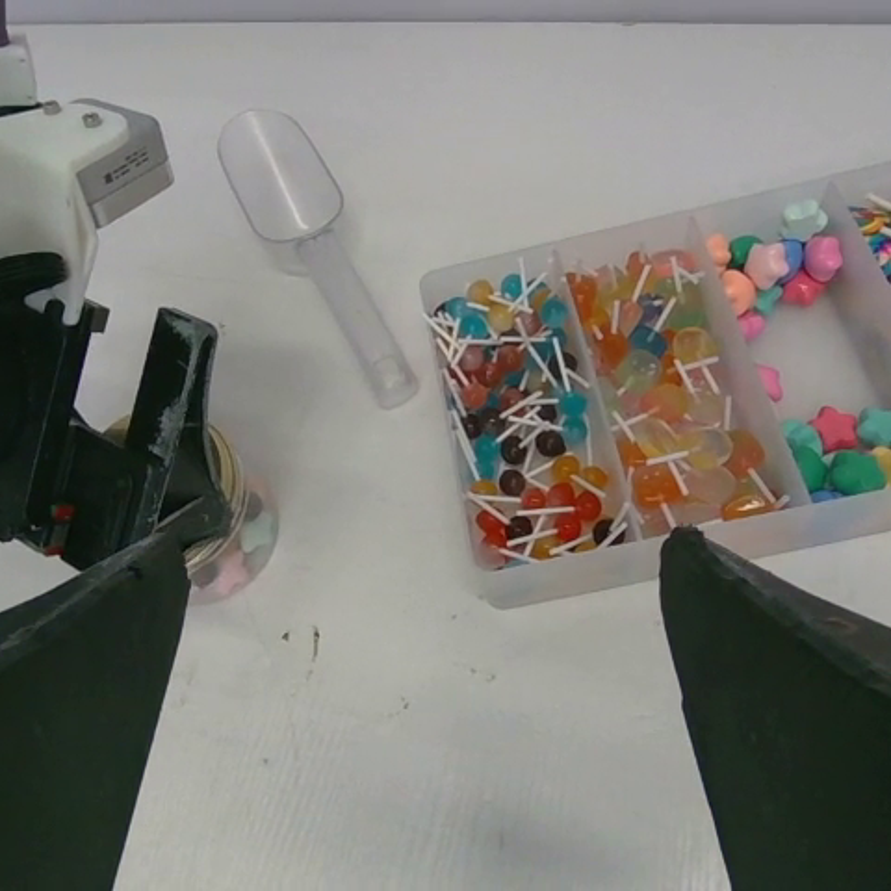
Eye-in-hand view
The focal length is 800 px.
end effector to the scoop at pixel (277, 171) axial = 40 cm
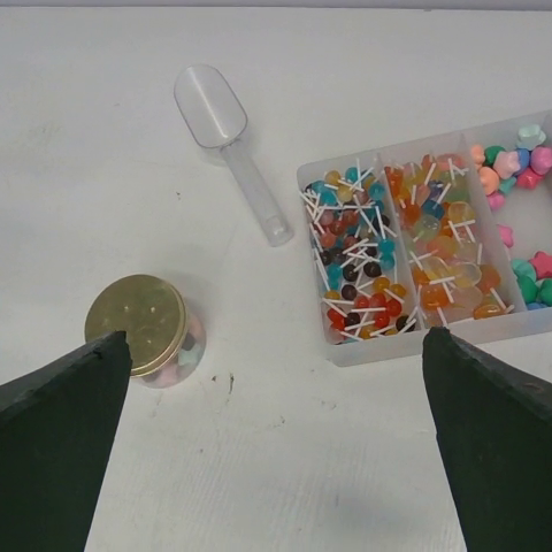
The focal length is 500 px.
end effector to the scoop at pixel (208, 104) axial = 39 cm
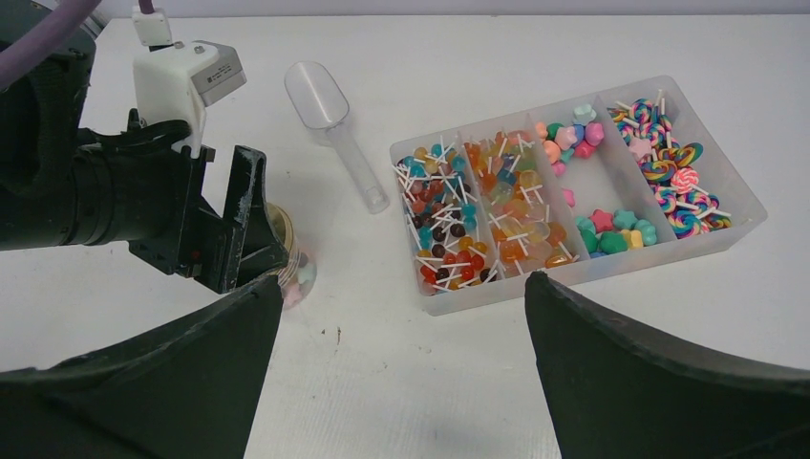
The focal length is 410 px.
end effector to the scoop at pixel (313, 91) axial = 38 cm
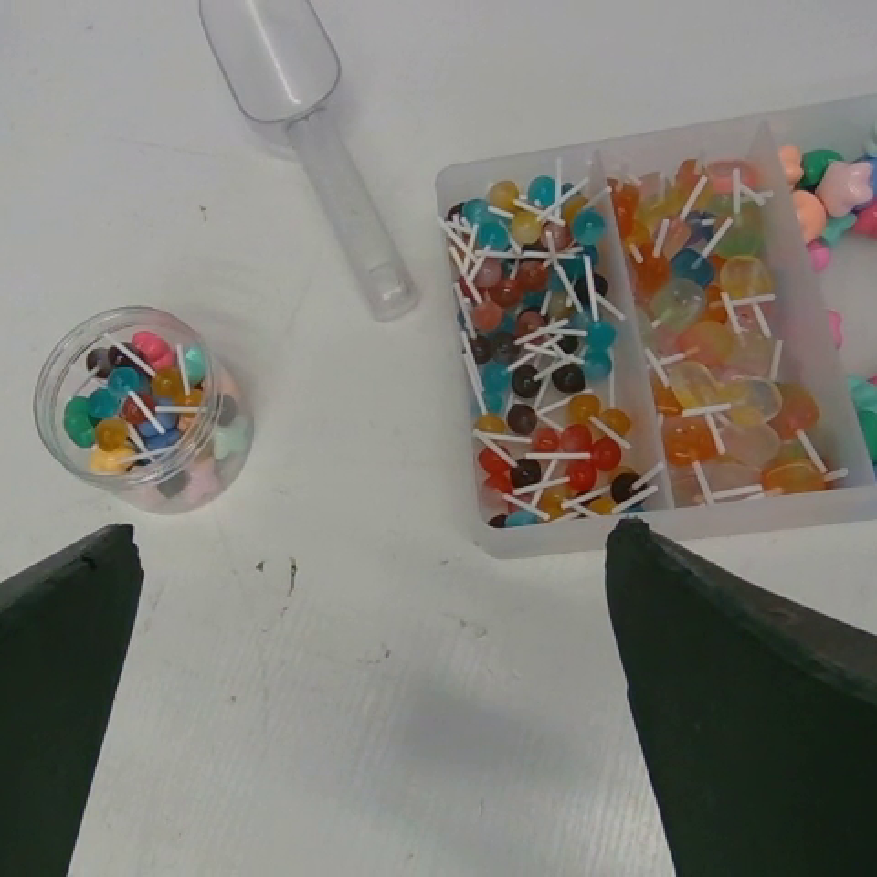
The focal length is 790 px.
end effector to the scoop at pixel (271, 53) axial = 38 cm
